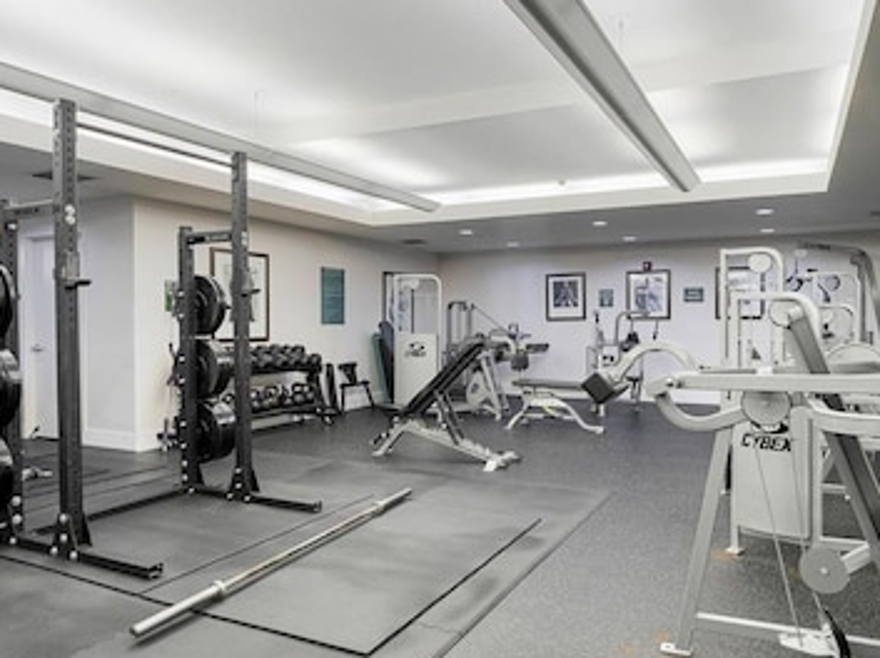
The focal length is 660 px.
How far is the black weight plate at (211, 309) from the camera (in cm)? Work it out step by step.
Edges: (211, 276), (211, 336)
True size ≈ 39.8 cm
Apparent size = 336 - 276 = 60 px
Depth = focal length × true size / apparent size = 660 × 39.8 / 60 = 437.8 cm
